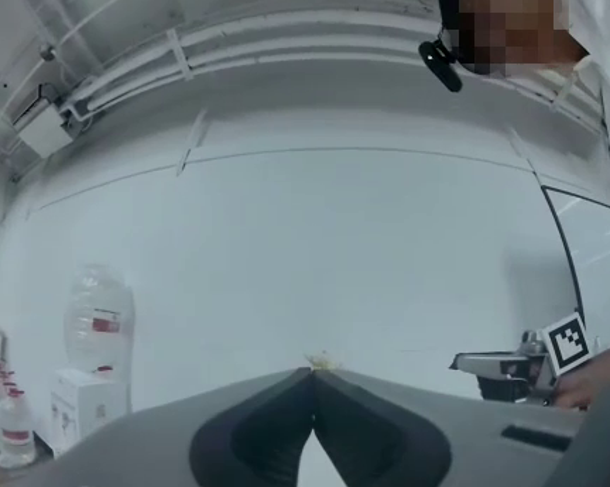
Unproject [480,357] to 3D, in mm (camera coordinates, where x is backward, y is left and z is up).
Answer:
(-218, -246, -153)

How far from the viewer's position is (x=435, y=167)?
1182 millimetres

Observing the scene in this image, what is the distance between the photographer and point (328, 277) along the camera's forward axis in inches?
36.18

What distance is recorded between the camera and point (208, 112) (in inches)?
64.28

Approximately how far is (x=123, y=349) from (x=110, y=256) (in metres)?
0.612

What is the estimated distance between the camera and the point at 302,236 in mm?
1016

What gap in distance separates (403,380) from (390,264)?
1.653 feet

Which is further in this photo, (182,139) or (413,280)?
(182,139)

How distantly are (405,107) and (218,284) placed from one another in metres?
1.871

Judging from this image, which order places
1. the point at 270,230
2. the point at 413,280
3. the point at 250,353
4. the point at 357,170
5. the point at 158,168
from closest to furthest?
the point at 250,353 < the point at 413,280 < the point at 270,230 < the point at 357,170 < the point at 158,168

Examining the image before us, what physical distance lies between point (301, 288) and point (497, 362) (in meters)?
0.761

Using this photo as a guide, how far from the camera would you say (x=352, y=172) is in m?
1.180

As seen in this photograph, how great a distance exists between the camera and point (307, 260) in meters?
0.960

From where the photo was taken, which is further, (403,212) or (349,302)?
(403,212)

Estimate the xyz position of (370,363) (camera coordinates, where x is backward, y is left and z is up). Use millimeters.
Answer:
(-745, -263, -476)

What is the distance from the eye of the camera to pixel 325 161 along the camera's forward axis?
48.39 inches

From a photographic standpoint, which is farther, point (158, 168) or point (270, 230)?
point (158, 168)

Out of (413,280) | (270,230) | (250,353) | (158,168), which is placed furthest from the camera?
(158,168)

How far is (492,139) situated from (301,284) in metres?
1.941

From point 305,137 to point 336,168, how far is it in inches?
13.57

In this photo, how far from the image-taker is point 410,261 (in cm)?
92.4

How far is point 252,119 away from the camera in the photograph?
1516mm

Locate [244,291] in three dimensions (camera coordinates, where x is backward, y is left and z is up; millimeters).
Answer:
(-914, 269, -211)
